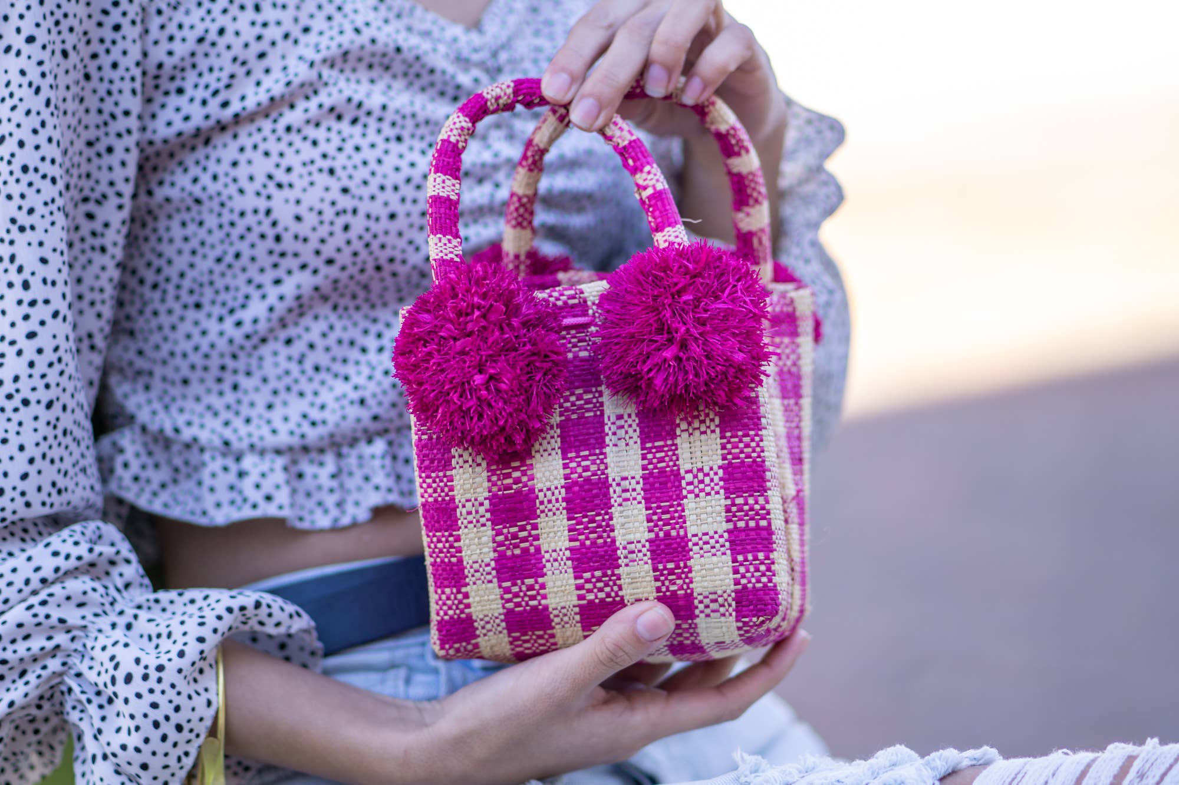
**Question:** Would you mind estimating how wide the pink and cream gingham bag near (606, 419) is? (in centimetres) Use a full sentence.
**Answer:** Edge to edge, the pink and cream gingham bag near (606, 419) spans 17.4 centimetres.

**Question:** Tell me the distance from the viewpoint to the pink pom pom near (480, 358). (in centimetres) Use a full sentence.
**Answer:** The pink pom pom near (480, 358) appears at a camera distance of 64.9 centimetres.

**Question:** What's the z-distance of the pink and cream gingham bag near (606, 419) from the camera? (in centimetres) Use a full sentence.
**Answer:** Relative to the camera, the pink and cream gingham bag near (606, 419) sits at a depth of 67.8 centimetres.

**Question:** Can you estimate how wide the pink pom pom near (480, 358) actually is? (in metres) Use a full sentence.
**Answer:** The real-world width of the pink pom pom near (480, 358) is close to 0.082 metres.

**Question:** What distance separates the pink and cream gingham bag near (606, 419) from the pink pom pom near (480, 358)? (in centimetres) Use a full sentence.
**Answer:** Going straight from the pink and cream gingham bag near (606, 419) to the pink pom pom near (480, 358) covers 6.7 centimetres.

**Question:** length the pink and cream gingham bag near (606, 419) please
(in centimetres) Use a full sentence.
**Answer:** Based on the photo, the length of the pink and cream gingham bag near (606, 419) is estimated at 26.2 centimetres.

